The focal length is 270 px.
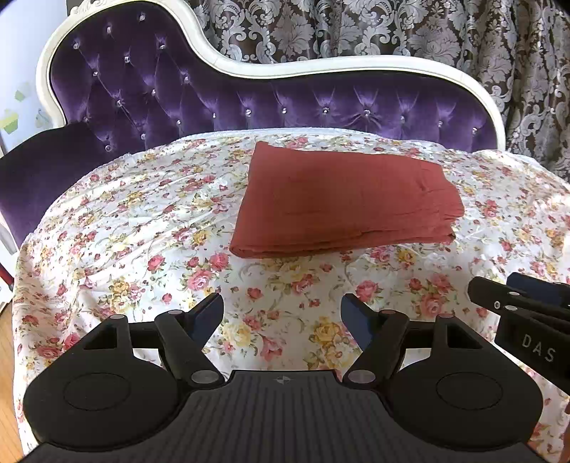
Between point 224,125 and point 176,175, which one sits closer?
point 176,175

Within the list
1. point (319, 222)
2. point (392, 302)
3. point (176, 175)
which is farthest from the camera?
point (176, 175)

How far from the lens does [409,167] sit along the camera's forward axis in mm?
377

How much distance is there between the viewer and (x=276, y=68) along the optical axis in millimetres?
552

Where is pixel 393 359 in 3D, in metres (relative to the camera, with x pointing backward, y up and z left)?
(-0.067, -0.035, -0.032)

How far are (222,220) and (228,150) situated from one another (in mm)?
250

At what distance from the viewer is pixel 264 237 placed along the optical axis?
0.295 metres

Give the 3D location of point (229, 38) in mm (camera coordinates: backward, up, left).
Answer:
(-537, 519, 138)

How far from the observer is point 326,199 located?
34.0cm

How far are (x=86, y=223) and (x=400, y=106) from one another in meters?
0.676

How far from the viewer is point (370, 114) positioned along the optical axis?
0.535 meters

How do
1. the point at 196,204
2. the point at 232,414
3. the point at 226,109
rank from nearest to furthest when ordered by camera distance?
1. the point at 232,414
2. the point at 196,204
3. the point at 226,109

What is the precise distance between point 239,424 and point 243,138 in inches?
23.09

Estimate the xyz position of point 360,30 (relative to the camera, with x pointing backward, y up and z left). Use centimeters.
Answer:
(-45.6, 48.2, -17.9)

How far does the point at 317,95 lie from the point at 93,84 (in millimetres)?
589

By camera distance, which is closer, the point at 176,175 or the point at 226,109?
the point at 176,175

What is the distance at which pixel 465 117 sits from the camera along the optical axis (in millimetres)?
477

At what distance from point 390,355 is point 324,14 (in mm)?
688

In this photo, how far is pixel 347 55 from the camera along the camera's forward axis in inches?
20.28

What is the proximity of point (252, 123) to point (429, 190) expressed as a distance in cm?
45.6

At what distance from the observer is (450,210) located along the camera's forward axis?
0.295 meters

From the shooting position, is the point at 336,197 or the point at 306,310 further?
the point at 336,197

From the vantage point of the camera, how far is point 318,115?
1.870ft
